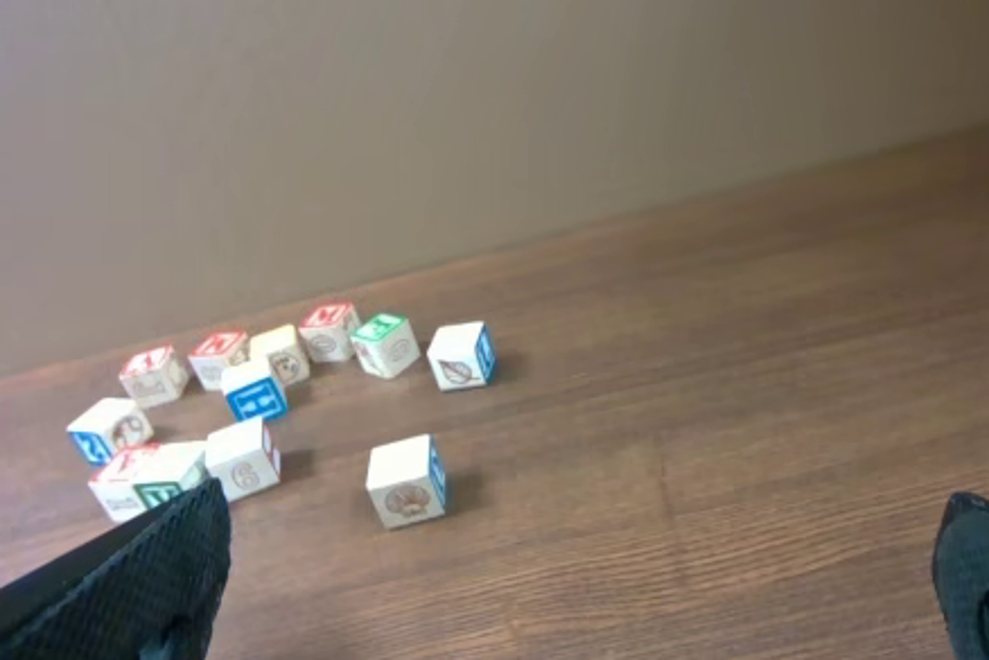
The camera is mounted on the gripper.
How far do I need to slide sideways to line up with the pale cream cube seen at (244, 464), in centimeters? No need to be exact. Left by 19 cm
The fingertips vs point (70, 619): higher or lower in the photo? Higher
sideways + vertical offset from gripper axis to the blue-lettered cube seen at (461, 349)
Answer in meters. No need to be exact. Left by 0.08 m and down by 0.16 m
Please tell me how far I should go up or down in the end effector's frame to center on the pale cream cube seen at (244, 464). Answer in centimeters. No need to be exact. Down by 20 cm
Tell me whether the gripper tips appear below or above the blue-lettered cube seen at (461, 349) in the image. Below
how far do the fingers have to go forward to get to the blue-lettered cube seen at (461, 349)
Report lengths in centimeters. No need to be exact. 31 cm
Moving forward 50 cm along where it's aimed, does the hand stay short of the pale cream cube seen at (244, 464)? No
